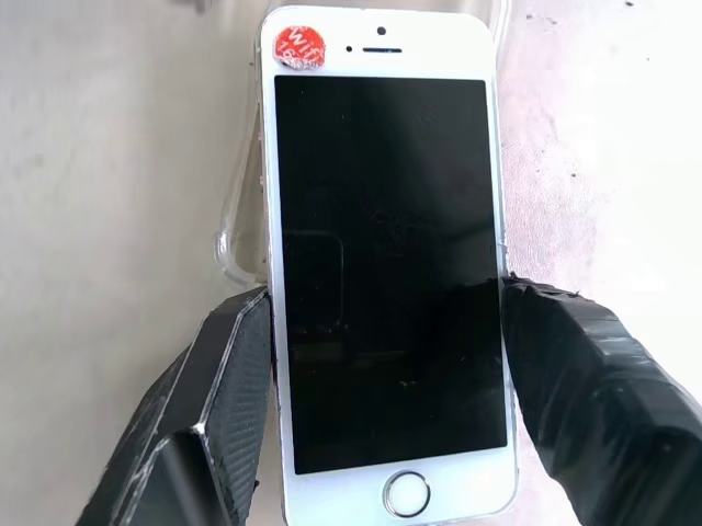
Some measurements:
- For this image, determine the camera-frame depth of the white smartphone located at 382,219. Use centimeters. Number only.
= 9.6
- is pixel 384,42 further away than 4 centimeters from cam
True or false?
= true
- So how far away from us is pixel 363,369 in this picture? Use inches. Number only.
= 3.7
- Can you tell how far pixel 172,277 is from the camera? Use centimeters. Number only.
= 10.1
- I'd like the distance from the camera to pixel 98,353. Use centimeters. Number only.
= 9.7
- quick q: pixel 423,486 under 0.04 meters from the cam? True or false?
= false
